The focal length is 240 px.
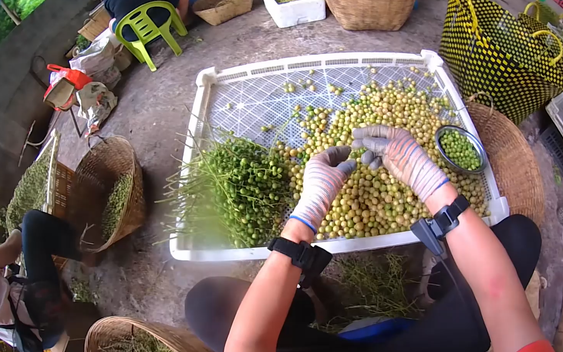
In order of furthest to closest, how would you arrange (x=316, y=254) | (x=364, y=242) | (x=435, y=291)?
(x=435, y=291) → (x=364, y=242) → (x=316, y=254)

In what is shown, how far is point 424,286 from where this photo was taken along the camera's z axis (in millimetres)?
559

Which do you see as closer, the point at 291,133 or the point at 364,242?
the point at 364,242

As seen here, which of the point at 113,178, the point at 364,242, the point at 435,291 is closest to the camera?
the point at 364,242

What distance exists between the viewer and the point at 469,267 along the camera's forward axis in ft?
0.80

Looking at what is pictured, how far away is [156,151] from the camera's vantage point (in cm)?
107.4

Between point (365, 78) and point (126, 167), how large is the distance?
1146 millimetres

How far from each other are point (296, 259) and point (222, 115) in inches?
20.51

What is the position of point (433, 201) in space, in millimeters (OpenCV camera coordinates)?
(227, 34, 302)

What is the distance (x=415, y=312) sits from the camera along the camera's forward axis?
17.76 inches

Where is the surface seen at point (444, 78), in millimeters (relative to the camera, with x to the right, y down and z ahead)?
(514, -334, 589)

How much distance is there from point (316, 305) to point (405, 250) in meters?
0.36

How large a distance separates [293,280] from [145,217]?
0.85 m

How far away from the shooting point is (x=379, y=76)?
65.7 centimetres

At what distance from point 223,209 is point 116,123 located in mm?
1378

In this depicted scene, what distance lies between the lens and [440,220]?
289 mm

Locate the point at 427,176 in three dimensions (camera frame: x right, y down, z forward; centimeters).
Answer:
(21.5, -0.3, 30.6)

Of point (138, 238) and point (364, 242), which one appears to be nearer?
point (364, 242)

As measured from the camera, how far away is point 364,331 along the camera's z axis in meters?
0.45

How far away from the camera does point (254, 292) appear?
27.6 cm

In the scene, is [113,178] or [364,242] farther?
[113,178]

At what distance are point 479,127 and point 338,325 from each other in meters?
0.93

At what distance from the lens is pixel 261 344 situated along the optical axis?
0.757 ft
